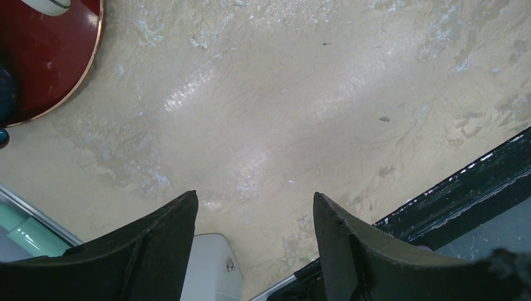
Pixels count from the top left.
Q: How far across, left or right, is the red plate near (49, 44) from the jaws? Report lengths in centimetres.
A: 22.0 left
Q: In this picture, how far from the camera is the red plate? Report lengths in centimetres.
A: 27.6
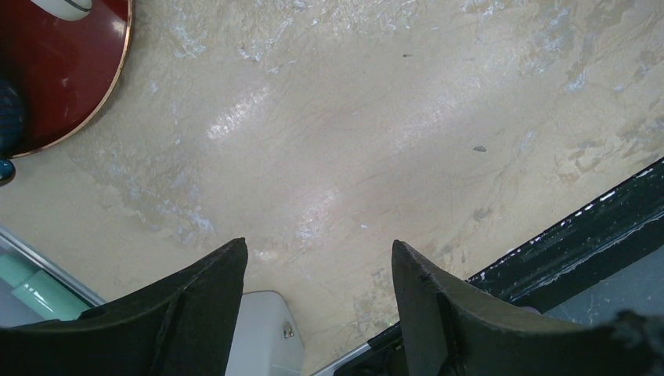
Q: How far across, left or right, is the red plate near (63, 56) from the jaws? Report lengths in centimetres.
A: 22.2 left
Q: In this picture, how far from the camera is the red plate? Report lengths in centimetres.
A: 28.0
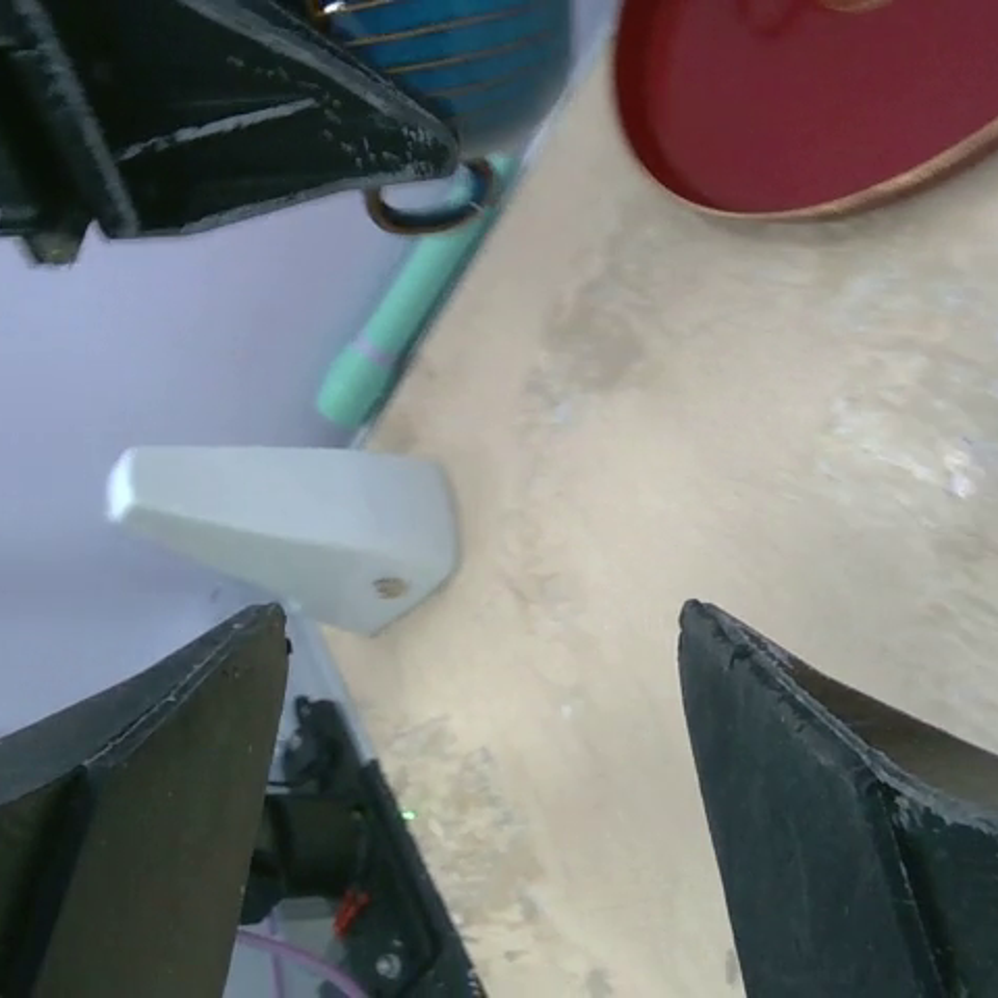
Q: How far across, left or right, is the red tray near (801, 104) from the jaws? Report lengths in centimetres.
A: 16.0 right
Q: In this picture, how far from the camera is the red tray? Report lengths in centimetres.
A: 44.6
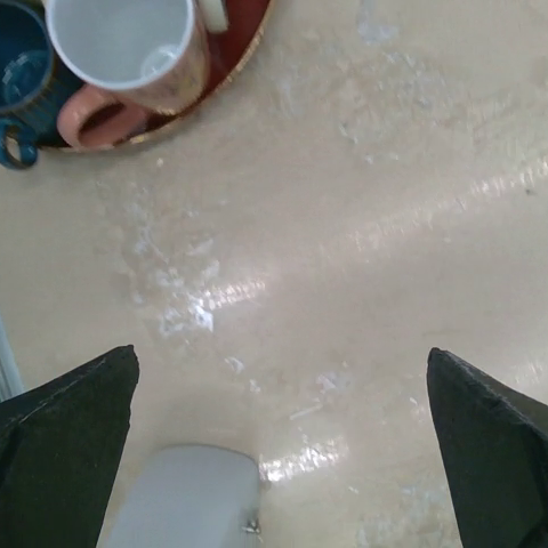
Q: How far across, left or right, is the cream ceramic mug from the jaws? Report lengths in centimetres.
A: 7.5 left
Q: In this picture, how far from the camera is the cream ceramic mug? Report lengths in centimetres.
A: 27.6
